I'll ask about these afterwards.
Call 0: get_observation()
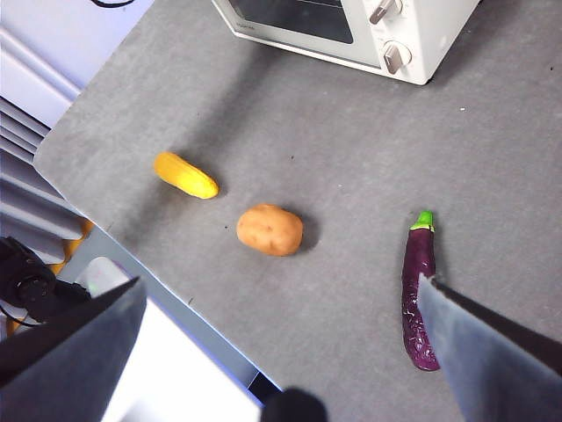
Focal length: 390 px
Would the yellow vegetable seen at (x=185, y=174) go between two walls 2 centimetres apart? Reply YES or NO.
NO.
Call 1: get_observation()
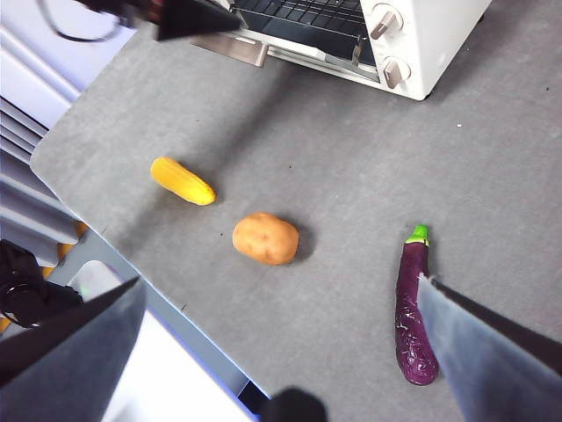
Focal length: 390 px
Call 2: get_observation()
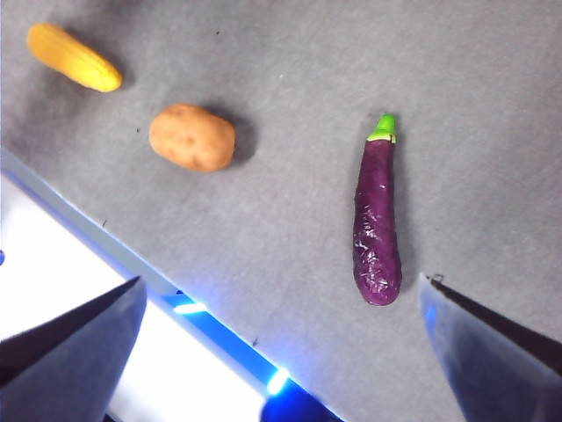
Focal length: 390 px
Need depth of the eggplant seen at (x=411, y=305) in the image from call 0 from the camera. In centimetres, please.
Roughly 40.0 centimetres from the viewpoint.
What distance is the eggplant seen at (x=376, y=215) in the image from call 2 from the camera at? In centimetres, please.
About 34.2 centimetres.
